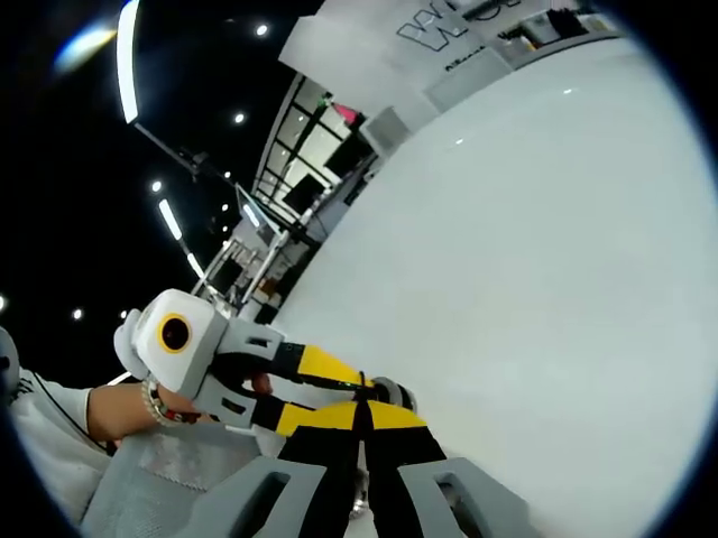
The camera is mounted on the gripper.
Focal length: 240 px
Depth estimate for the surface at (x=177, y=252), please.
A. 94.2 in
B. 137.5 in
B. 137.5 in
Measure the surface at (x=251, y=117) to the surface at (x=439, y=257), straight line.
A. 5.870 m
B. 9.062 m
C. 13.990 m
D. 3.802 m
D. 3.802 m
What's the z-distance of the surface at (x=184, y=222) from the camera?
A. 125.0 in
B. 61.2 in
A. 125.0 in
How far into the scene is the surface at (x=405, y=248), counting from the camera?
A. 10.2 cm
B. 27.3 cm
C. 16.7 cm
B. 27.3 cm
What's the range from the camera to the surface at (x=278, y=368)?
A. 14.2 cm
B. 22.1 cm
A. 14.2 cm
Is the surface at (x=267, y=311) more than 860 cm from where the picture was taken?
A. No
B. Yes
A. No
